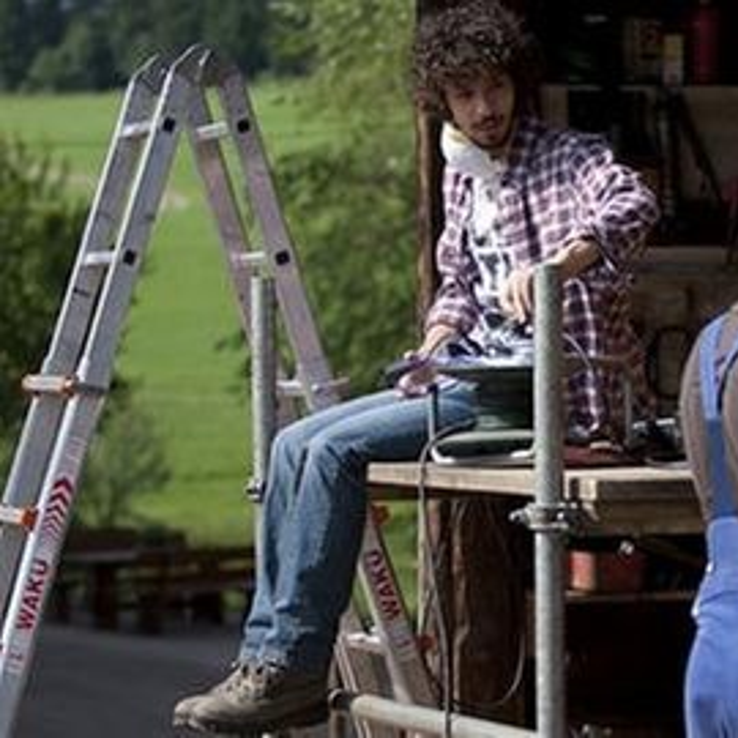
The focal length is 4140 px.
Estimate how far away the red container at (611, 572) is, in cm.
1281.7
